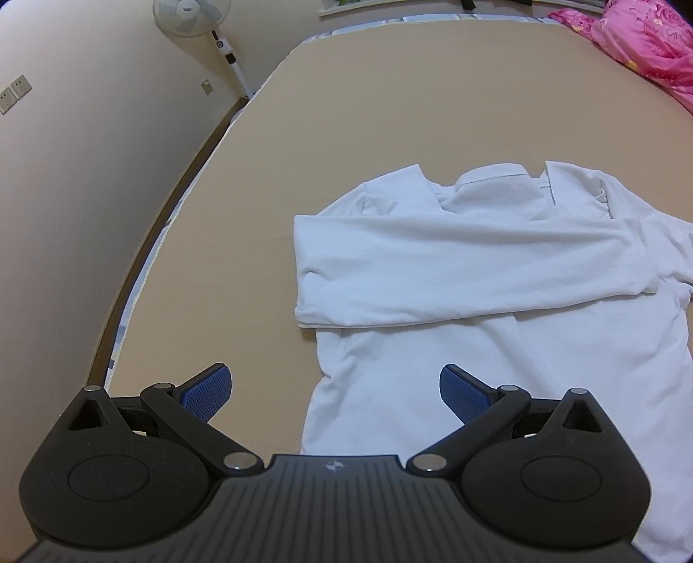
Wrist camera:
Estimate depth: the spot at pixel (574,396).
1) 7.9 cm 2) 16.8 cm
1)
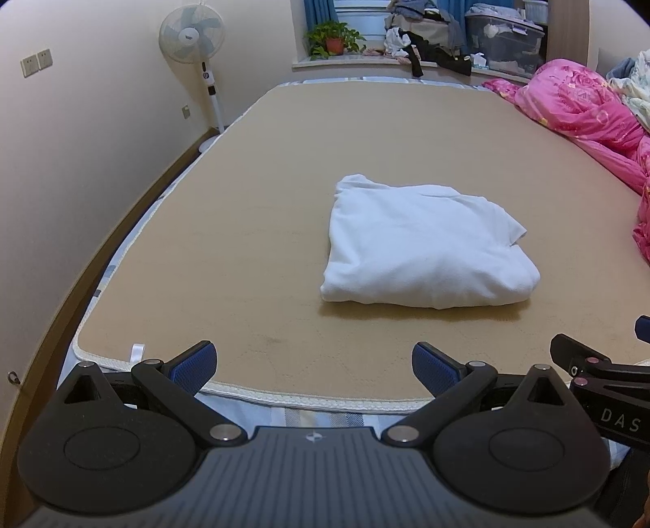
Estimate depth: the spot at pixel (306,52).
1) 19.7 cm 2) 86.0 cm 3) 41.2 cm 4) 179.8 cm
4)
